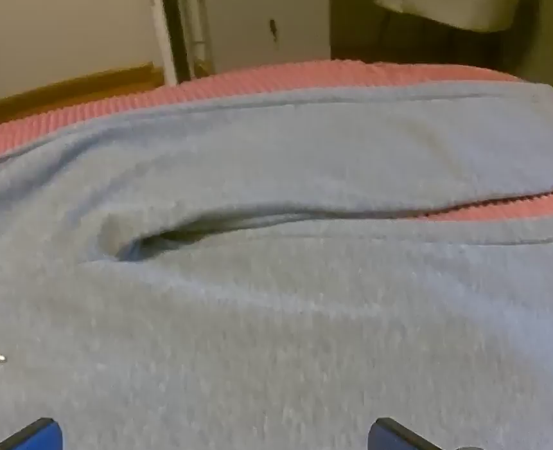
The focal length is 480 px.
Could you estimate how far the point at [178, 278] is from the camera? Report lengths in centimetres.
~38.6 centimetres

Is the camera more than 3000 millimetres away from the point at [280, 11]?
no

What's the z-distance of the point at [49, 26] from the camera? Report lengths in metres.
~1.670 metres

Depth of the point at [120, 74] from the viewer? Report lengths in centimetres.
~186.5 centimetres

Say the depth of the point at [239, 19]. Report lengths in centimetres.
~148.5 centimetres

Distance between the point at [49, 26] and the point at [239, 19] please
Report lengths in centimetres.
~80.9 centimetres

